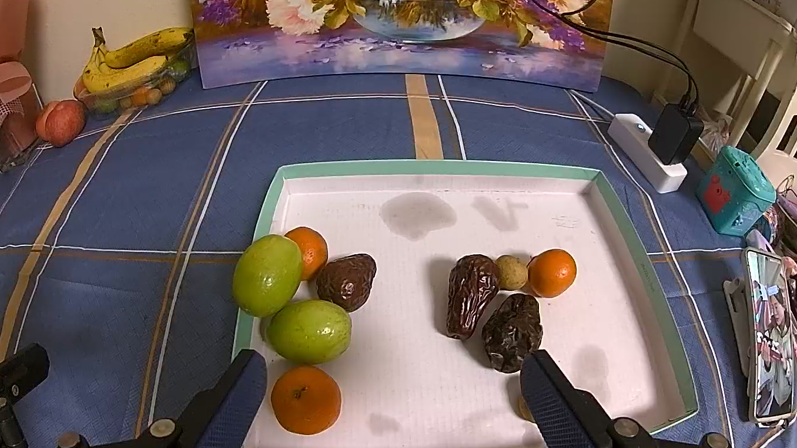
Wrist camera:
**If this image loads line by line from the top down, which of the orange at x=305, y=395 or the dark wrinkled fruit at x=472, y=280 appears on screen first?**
the dark wrinkled fruit

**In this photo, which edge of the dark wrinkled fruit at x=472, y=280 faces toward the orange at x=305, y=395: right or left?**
left

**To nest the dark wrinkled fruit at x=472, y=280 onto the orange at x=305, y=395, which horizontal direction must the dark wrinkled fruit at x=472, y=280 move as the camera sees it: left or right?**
left

